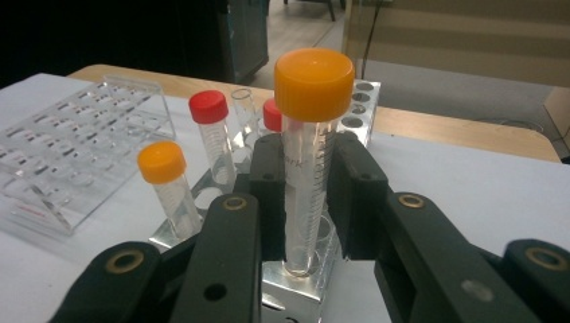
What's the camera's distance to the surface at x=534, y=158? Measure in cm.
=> Estimated at 35.9 cm.
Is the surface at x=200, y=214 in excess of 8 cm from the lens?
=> yes
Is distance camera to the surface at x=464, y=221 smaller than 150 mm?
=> no
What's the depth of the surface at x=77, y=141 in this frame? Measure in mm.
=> The surface at x=77, y=141 sits about 247 mm away.
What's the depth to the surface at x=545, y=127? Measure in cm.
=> It's 159.6 cm away.
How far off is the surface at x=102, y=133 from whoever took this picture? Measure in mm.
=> About 261 mm.
